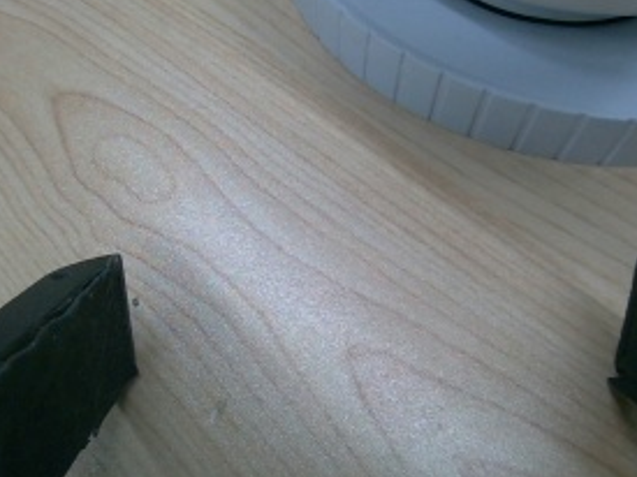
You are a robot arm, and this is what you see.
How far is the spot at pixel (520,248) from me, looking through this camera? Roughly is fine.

That's 4 inches.

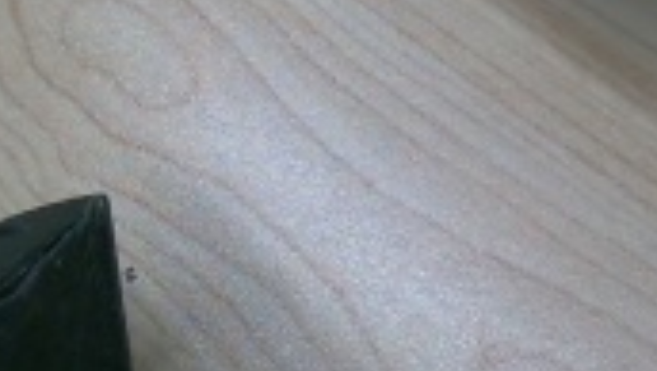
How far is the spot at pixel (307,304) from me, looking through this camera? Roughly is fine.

That's 4 inches.

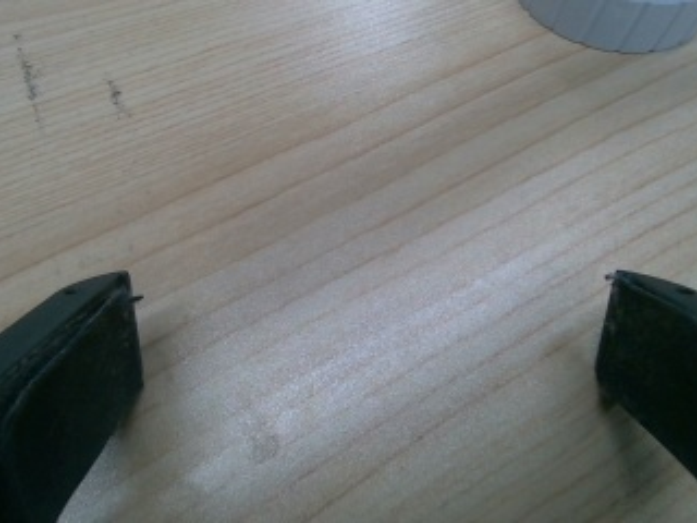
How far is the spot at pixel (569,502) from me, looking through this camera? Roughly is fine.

That's 3 inches.

